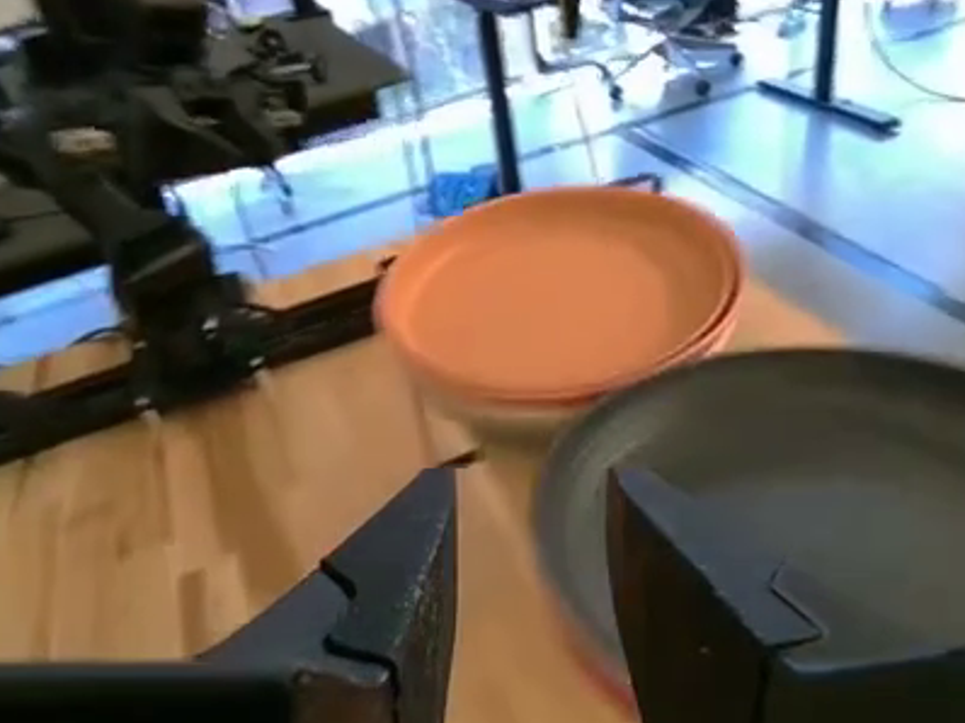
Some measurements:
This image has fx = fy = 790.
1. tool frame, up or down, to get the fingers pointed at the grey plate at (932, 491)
Down.
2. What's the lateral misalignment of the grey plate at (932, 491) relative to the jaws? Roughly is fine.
Right: 0.16 m.
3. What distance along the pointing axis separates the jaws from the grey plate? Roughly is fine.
0.15 m.
